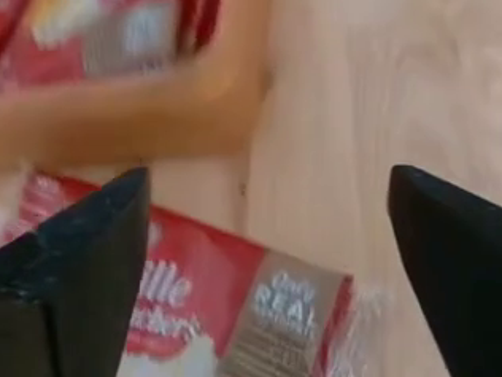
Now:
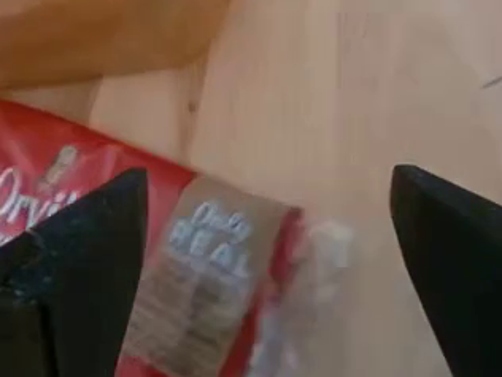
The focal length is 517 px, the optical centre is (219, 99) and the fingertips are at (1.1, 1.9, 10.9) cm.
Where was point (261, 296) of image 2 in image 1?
[327, 340]
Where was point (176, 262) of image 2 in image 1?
[262, 316]
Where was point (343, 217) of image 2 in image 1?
[376, 277]
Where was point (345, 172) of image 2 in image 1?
[372, 244]
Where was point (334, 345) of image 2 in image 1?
[378, 372]
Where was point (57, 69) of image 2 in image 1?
[120, 153]
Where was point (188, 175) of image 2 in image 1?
[262, 251]
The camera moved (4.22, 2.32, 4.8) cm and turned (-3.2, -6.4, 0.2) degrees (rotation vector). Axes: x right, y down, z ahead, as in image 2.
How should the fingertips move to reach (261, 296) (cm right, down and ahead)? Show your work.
In image 1: (327, 340)
Lens distortion: small
With the camera's turn undone = (327, 340) rotated by (3.2, 6.4, -0.2) degrees = (386, 312)
Shift in x = 386 − 261 = 125 px
Pixels from centre = 386 − 219 = 167 px
Depth = (focal length × move right − pixels from centre × move ahead) ÷ shift = (517 × 4.22 − 167 × 4.8) ÷ 125 = (2181.74 − 801.6) ÷ 125 = 1380.14 ÷ 125 = 11.0 cm
Right of the camera = (x − centre x) × depth ÷ focal length = (261 − 219) × 11.0 ÷ 517 = 0.9 cm
Down from the camera = (y − centre y) × depth ÷ focal length = (296 − 99) × 11.0 ÷ 517 = 4.2 cm
Offset = (right, down, depth) − fingertips = (0.9, 4.2, 11.0) − (1.1, 1.9, 10.9) = (-0.2, 2.3, 0.1) cm
Between the fingers? no
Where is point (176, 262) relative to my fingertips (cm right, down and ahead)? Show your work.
In image 1: (262, 316)
Lens distortion: small
With the camera's turn undone = (262, 316) rotated by (3.2, 6.4, -0.2) degrees = (320, 286)
Shift in x = 320 − 176 = 144 px
Pixels from centre = 320 − 219 = 101 px
Depth = (focal length × move right − pixels from centre × move ahead) ÷ shift = (517 × 4.22 − 101 × 4.8) ÷ 144 = (2181.74 − 484.8) ÷ 144 = 1696.94 ÷ 144 = 11.8 cm
Right of the camera = (x − centre x) × depth ÷ focal length = (176 − 219) × 11.8 ÷ 517 = -1.0 cm
Down from the camera = (y − centre y) × depth ÷ focal length = (262 − 99) × 11.8 ÷ 517 = 3.7 cm
Offset = (right, down, depth) − fingertips = (-1.0, 3.7, 11.8) − (1.1, 1.9, 10.9) = (-2.1, 1.8, 0.9) cm
Between the fingers? no
